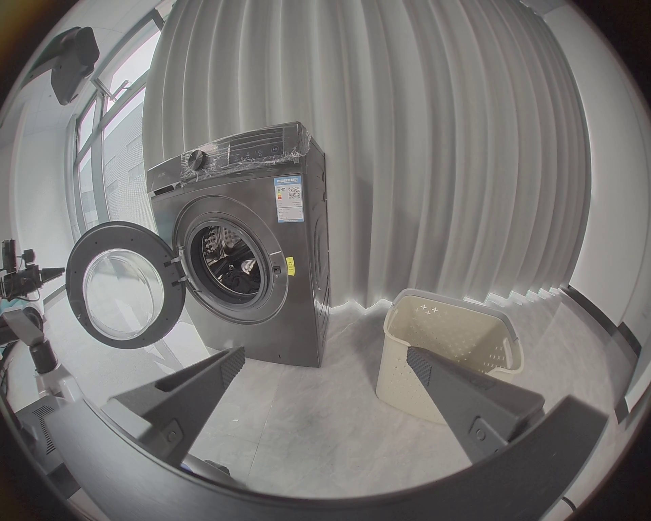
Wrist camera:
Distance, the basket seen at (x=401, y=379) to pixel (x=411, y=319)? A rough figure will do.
Straight line: 9 inches.

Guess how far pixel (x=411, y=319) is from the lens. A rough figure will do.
I'd say 23 inches.

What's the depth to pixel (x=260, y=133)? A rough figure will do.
Maybe 14 inches.

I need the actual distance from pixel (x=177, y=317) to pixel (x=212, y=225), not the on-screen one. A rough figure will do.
Roughly 16 inches.

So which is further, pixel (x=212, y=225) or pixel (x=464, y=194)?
The farther one is pixel (x=464, y=194).

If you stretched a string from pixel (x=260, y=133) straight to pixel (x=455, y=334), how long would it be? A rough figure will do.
I get 33 inches.

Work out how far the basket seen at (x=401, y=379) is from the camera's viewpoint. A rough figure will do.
16 inches or so.

